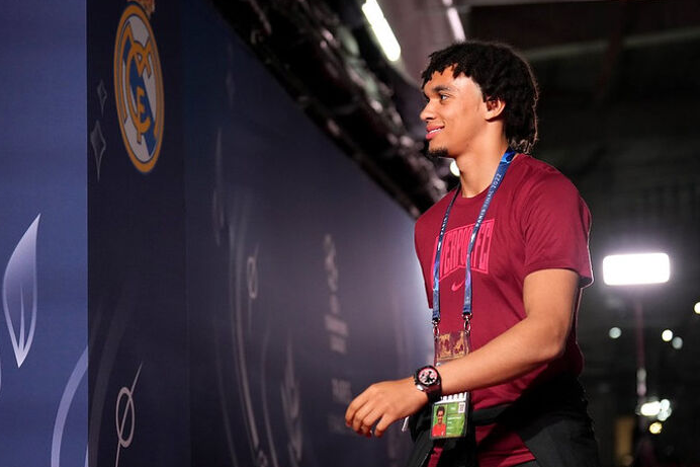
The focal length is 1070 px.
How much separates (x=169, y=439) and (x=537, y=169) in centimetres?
202

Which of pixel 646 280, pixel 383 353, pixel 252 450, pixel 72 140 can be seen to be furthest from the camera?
pixel 646 280

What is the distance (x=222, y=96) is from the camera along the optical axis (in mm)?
4886

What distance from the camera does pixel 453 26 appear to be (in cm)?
926

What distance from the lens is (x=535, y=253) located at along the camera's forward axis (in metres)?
2.22

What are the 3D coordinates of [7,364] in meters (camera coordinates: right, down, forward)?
(-1.00, 0.38, 3.17)

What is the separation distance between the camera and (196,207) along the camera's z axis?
14.4 feet

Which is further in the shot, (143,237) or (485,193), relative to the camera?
(143,237)

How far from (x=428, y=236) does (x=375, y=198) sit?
5.85m

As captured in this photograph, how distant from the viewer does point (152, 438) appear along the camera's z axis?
369 centimetres

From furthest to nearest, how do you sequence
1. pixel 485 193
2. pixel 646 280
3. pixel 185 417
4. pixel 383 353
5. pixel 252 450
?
pixel 646 280
pixel 383 353
pixel 252 450
pixel 185 417
pixel 485 193

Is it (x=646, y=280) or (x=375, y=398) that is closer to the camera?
(x=375, y=398)

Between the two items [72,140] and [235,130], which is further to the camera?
[235,130]

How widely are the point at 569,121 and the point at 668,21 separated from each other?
14.0 ft

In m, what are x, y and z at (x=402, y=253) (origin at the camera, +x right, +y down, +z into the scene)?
(0.46, 0.18, 9.44)

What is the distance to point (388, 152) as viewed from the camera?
8.94m

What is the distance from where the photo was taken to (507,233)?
2.33 metres

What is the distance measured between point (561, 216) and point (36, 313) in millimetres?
1676

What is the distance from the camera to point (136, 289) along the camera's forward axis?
3.59m

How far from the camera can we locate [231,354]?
4.72 meters

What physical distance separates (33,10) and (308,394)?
3105mm

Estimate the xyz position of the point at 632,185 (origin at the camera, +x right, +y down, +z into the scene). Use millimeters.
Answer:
(5450, -917, 20616)

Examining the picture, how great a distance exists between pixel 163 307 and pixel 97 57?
3.17 feet
